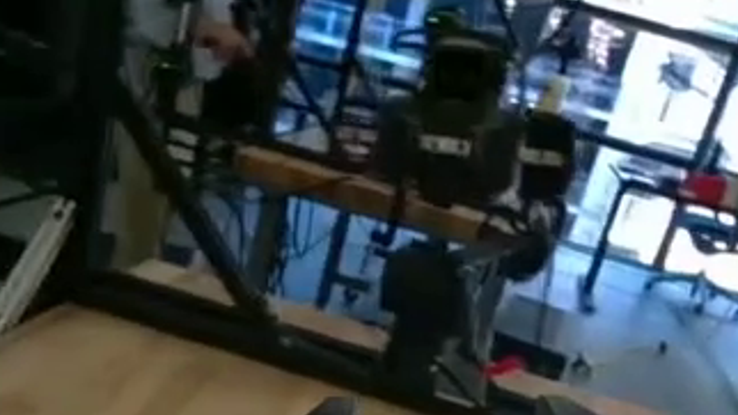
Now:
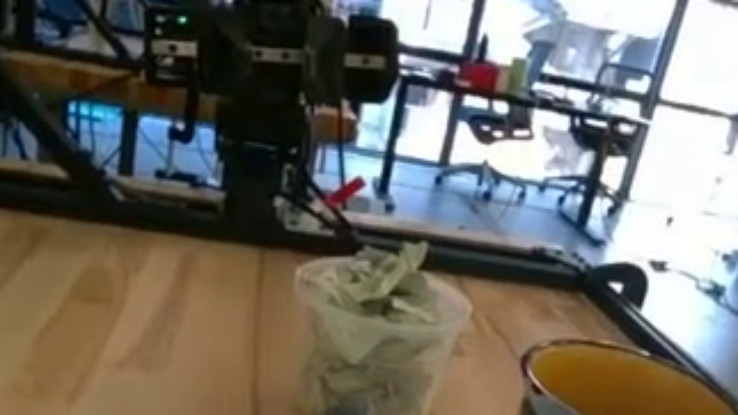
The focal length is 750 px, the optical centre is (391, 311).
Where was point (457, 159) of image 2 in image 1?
[671, 266]
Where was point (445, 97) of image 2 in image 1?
[667, 203]
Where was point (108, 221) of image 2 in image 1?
[272, 362]
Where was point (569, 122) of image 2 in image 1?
out of view
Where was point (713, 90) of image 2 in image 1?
out of view
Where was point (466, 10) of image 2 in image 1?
[706, 108]
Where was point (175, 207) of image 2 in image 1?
[333, 358]
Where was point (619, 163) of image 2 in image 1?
out of view
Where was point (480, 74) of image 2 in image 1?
[706, 185]
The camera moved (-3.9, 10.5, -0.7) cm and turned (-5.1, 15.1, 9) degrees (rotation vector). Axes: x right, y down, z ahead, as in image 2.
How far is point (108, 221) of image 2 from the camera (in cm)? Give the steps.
Match in image 1: (272, 362)
Lens distortion: small
With the camera's turn undone = (272, 362) rotated by (5.1, -15.1, -9) degrees = (62, 332)
Disparity in y = 332 − 221 = 111 px
Pixels from centre = 332 − 311 = 21 px
Depth = (focal length × move down − pixels from centre × move ahead) / disparity = (750 × 10.5 − 21 × (-0.7)) / 111 = (7875 − (-14.7)) / 111 = 7889.7 / 111 = 71.1 cm
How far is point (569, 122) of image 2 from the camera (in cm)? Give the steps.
Match in image 1: out of view, so can't triangulate
Depth ≈ 439.3 cm
